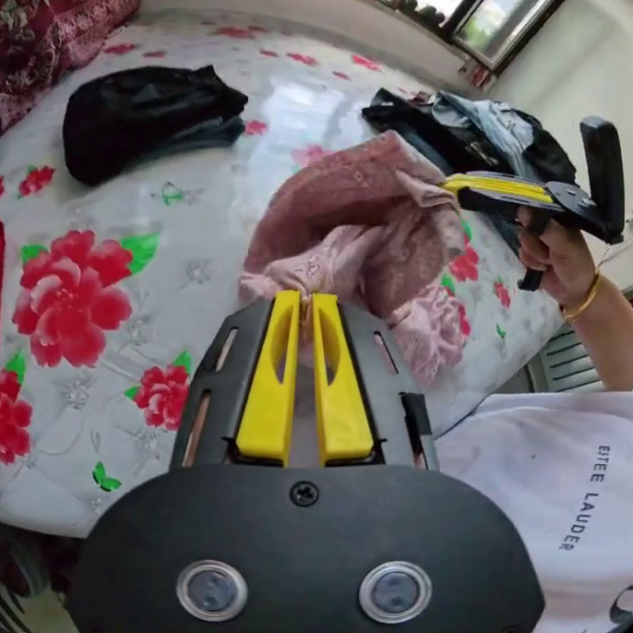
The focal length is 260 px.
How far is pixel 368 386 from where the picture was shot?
80mm

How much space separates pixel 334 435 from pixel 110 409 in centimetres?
29.2

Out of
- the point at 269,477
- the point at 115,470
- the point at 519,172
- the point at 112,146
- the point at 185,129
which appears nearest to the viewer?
the point at 269,477

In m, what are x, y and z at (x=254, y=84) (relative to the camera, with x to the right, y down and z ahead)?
(-0.170, -0.632, 0.519)

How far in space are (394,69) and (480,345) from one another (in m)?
1.693

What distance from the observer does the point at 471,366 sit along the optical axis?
0.439 meters

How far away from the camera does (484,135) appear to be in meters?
0.636

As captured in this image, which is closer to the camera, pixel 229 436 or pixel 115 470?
pixel 229 436

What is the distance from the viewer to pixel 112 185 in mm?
296

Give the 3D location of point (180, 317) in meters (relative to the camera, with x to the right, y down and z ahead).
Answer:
(-0.165, 0.004, 0.290)

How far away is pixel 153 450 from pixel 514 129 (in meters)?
1.255

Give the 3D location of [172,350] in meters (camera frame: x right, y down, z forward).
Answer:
(-0.168, 0.042, 0.275)

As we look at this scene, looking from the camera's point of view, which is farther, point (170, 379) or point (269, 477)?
point (170, 379)

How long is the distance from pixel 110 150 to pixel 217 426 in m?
0.452

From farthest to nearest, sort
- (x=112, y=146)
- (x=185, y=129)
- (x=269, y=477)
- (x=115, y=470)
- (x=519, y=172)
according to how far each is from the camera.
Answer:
(x=519, y=172) > (x=185, y=129) > (x=112, y=146) > (x=115, y=470) > (x=269, y=477)

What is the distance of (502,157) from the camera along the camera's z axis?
24.46 inches

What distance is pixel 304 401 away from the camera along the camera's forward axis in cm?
30.0

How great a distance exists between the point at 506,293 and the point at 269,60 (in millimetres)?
1063

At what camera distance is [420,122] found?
622mm

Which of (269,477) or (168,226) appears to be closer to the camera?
(269,477)

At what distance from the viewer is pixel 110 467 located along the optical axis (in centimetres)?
20.2

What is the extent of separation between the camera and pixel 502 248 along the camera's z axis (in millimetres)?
665

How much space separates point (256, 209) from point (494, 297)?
0.572m
